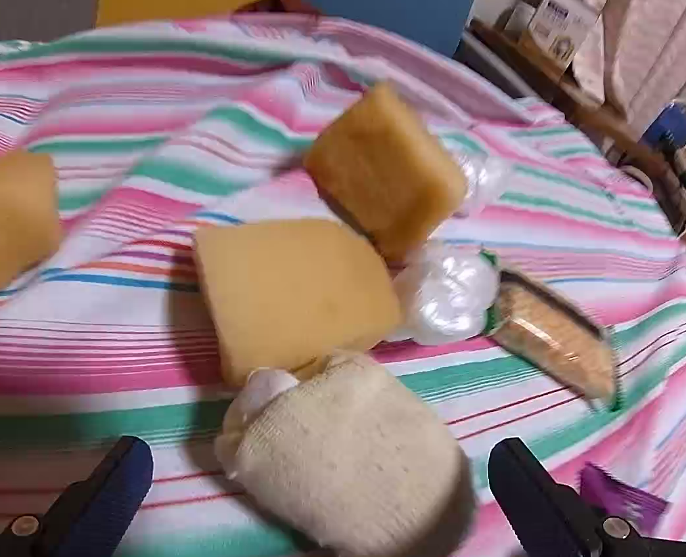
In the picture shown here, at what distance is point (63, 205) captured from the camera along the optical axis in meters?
0.150

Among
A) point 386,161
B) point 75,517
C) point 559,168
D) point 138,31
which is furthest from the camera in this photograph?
point 559,168

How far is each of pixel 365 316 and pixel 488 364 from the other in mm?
87

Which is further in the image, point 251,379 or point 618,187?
point 618,187

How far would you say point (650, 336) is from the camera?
254 millimetres

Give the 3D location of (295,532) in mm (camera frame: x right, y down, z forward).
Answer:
(-14, 80, 110)

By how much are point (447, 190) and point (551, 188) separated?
0.234 m

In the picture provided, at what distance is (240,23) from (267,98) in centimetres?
13.3

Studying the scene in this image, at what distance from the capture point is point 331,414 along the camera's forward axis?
9.5 centimetres

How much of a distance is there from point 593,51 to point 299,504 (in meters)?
1.271

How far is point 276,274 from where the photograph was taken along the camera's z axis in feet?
0.425

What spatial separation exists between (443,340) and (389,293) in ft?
0.104

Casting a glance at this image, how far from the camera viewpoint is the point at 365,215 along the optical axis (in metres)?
0.201

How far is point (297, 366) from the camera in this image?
120 millimetres

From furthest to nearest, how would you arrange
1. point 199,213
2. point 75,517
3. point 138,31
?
point 138,31 → point 199,213 → point 75,517

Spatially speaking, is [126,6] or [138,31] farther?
[126,6]

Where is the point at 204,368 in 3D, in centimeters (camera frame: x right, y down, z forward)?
(-4.9, 3.1, 13.3)

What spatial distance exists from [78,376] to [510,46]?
44.14 inches

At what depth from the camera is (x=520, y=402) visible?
0.179 meters

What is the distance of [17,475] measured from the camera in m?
0.081

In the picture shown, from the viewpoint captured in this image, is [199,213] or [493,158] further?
[493,158]

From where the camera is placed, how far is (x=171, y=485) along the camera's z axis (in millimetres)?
104

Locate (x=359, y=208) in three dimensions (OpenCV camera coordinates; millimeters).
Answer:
(8, -35, 200)
